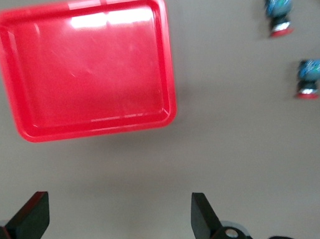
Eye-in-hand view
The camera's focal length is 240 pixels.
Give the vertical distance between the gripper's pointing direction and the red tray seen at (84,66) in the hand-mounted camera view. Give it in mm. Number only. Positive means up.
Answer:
+116
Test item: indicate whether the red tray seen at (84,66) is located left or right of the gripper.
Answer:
left
